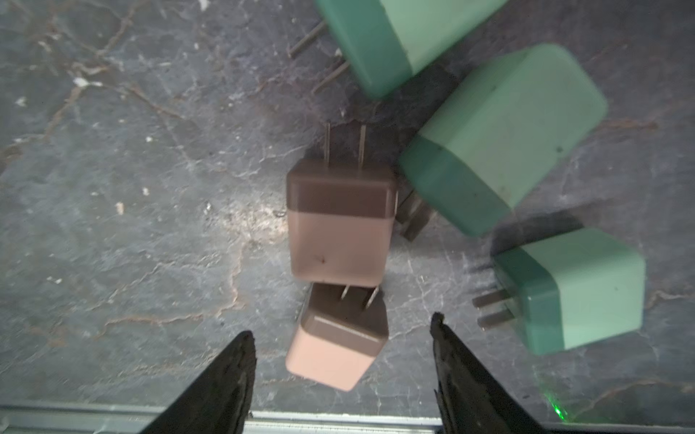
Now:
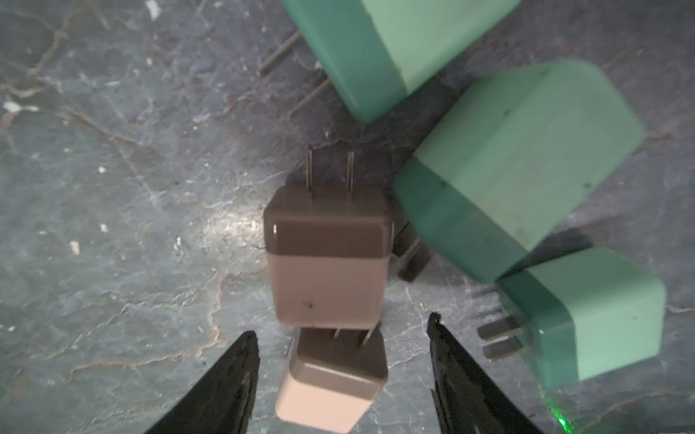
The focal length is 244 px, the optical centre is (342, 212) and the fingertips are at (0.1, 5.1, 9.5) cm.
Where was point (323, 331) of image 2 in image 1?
[333, 288]
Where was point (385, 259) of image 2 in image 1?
[389, 220]
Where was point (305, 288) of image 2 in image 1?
[319, 243]
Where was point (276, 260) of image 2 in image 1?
[295, 217]
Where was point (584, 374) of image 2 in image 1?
[570, 342]
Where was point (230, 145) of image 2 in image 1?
[259, 121]
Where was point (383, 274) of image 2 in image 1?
[386, 233]
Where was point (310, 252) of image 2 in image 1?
[325, 210]
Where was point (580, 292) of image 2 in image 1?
[566, 263]
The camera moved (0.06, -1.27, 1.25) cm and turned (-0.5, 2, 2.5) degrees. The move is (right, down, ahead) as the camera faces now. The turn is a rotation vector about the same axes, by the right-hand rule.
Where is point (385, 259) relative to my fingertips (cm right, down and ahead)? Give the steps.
Match in image 1: (389, 220)
Lens distortion: small
Without the rotation = (389, 220) rotated by (0.5, -2, -2.5) degrees = (380, 216)
Disparity in y = 216 - 259 = -43 px
Pixels from centre = 216 - 212 = 4 px
Depth = (focal length * move down - pixels from centre * move ahead) / disparity = (244 * (-1.27) - 4 * 1.25) / (-43) = (-309.88 - 5) / (-43) = -314.88 / (-43) = 7.3 cm
Right of the camera = (x - centre x) * depth / focal length = (385 - 342) * 7.3 / 244 = 1.3 cm
Down from the camera = (y - centre y) * depth / focal length = (259 - 212) * 7.3 / 244 = 1.4 cm
Offset = (right, down, depth) - fingertips = (1.3, 1.4, 7.3) - (0.1, 5.1, 9.5) = (1.2, -3.7, -2.2) cm
Between the fingers? no
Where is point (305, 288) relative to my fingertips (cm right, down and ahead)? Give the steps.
Match in image 1: (319, 243)
Lens distortion: small
Without the rotation = (319, 243) rotated by (0.5, -2, -2.5) degrees = (312, 242)
Disparity in y = 242 - 288 = -46 px
Pixels from centre = 242 - 212 = 30 px
Depth = (focal length * move down - pixels from centre * move ahead) / disparity = (244 * (-1.27) - 30 * 1.25) / (-46) = (-309.88 - 37.5) / (-46) = -347.38 / (-46) = 7.6 cm
Right of the camera: about -1.2 cm
Down from the camera: about 2.2 cm
Offset = (right, down, depth) - fingertips = (-1.2, 2.2, 7.6) - (0.1, 5.1, 9.5) = (-1.3, -2.9, -1.9) cm
Between the fingers? no
